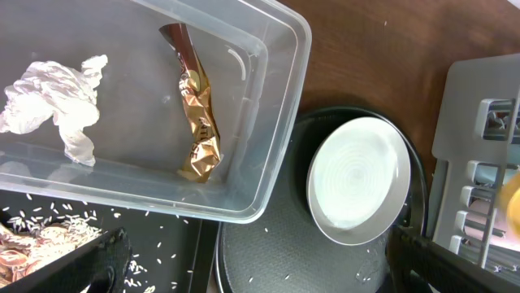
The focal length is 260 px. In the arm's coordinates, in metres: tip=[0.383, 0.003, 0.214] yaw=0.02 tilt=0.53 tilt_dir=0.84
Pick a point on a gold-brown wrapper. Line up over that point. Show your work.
Gold-brown wrapper: pixel (203, 159)
Spot straight below the gripper: (190, 165)
Error right in the picture: about 0.013 m
Error up in the picture: about 0.005 m
Picture right, in the arm's axes = (cos(yaw), sin(yaw)) = (cos(0.02), sin(0.02)) = (1.000, 0.020)
Picture up, in the arm's axes = (-sin(yaw), cos(yaw)) = (-0.020, 1.000)
Move = error right * picture right + error up * picture up = 0.013 * (1.000, 0.020) + 0.005 * (-0.020, 1.000) = (0.013, 0.005) m
New position = tip + move = (0.383, 0.003) + (0.013, 0.005) = (0.396, 0.008) m
Length of the move = sqrt(0.013^2 + 0.005^2) = 0.014 m
Lined up already (within 0.02 m)? 0.014 < 0.02, so yes
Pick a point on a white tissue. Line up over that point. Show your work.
White tissue: pixel (53, 92)
Spot straight below the gripper: (190, 165)
Error right in the picture: about -0.110 m
Error up in the picture: about 0.067 m
Picture right, in the arm's axes = (cos(yaw), sin(yaw)) = (cos(0.02), sin(0.02)) = (1.000, 0.020)
Picture up, in the arm's axes = (-sin(yaw), cos(yaw)) = (-0.020, 1.000)
Move = error right * picture right + error up * picture up = -0.110 * (1.000, 0.020) + 0.067 * (-0.020, 1.000) = (-0.111, 0.065) m
New position = tip + move = (0.383, 0.003) + (-0.111, 0.065) = (0.272, 0.068) m
Length of the move = sqrt((-0.111)^2 + 0.065^2) = 0.129 m
Lined up already (within 0.02 m)? 0.129 >= 0.02, so no
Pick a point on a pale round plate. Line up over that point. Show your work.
Pale round plate: pixel (358, 180)
Spot straight below the gripper: (190, 165)
Error right in the picture: about 0.251 m
Error up in the picture: about -0.040 m
Picture right, in the arm's axes = (cos(yaw), sin(yaw)) = (cos(0.02), sin(0.02)) = (1.000, 0.020)
Picture up, in the arm's axes = (-sin(yaw), cos(yaw)) = (-0.020, 1.000)
Move = error right * picture right + error up * picture up = 0.251 * (1.000, 0.020) + (-0.040) * (-0.020, 1.000) = (0.252, -0.035) m
New position = tip + move = (0.383, 0.003) + (0.252, -0.035) = (0.635, -0.032) m
Length of the move = sqrt(0.252^2 + (-0.035)^2) = 0.254 m
Lined up already (within 0.02 m)? 0.254 >= 0.02, so no
